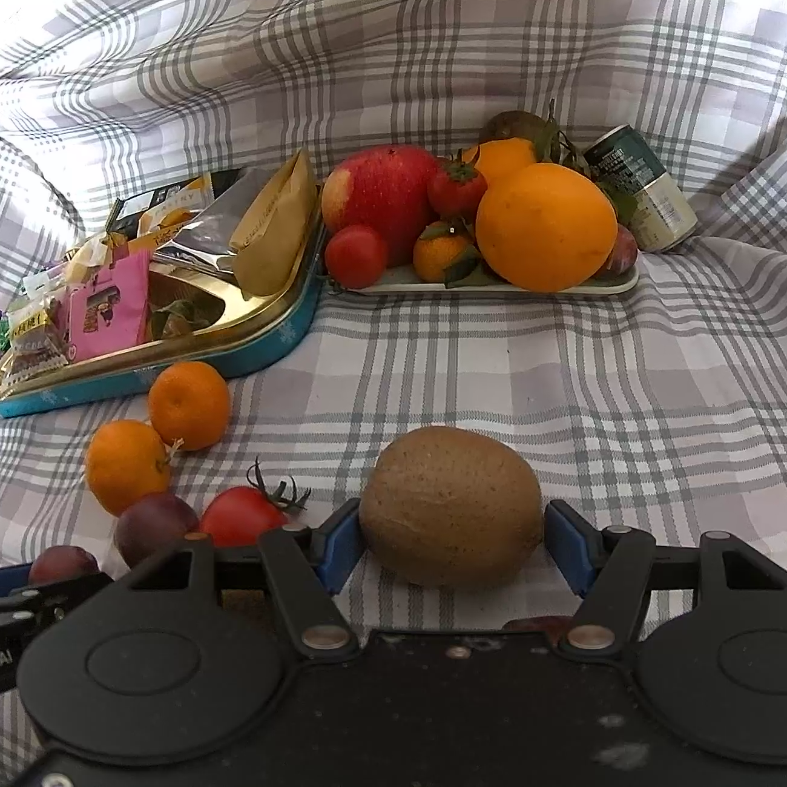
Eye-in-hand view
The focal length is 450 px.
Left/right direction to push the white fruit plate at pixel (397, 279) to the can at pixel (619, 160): right.
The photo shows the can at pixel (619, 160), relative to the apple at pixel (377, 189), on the right.
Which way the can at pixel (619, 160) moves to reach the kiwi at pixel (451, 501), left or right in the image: left.
